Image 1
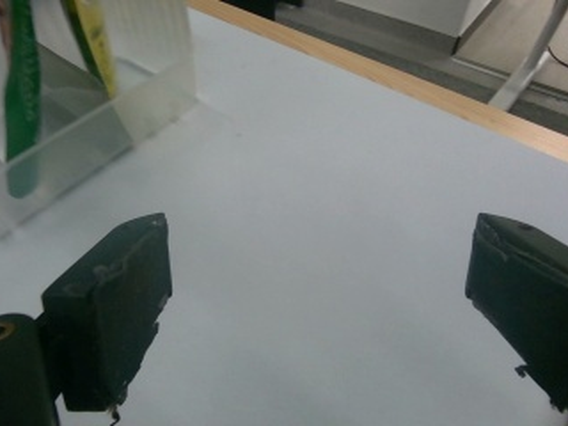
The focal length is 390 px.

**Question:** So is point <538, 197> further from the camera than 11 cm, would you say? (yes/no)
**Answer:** Yes

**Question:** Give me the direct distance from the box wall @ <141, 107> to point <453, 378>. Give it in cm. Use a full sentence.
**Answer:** The straight-line distance between the box wall @ <141, 107> and point <453, 378> is 26.7 cm.

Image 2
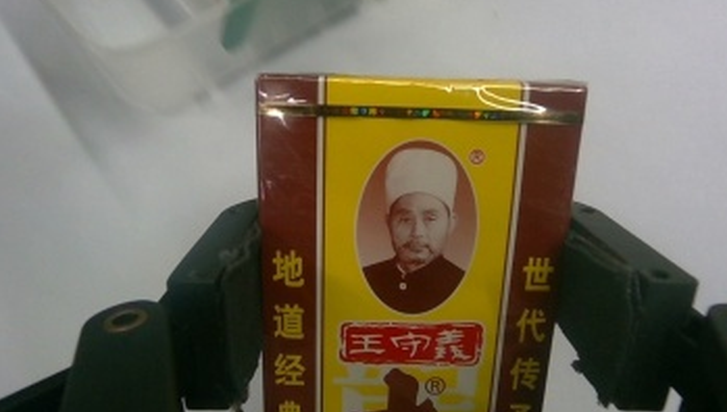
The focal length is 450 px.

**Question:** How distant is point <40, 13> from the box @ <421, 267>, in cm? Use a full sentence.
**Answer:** The straight-line distance between the box @ <421, 267> and point <40, 13> is 31.1 cm.

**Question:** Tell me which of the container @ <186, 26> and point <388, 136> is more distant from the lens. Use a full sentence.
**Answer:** As for the container @ <186, 26> and point <388, 136>, the farther away is the container @ <186, 26>.

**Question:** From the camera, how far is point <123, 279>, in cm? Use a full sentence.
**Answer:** The distance between the lens and point <123, 279> is 19.7 cm.

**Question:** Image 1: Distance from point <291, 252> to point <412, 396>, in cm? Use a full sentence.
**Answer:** A straight line from point <412, 396> to point <291, 252> would be 10.3 cm long.

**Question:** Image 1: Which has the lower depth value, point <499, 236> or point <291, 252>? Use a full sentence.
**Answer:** The nearer to the camera, of point <499, 236> and point <291, 252>, is point <499, 236>.

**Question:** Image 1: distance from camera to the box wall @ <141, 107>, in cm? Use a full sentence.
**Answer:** The camera sees the box wall @ <141, 107> at a depth of 28.4 cm.

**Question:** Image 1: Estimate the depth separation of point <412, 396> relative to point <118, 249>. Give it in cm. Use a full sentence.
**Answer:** Seen from the camera, point <412, 396> lies further off than point <118, 249> by about 11.5 cm.

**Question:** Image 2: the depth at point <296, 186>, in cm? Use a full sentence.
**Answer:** The estimated depth of point <296, 186> from the camera is 8.3 cm.

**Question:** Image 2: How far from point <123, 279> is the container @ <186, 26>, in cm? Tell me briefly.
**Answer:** Straight-line distance, the container @ <186, 26> to point <123, 279>: 11.5 cm.

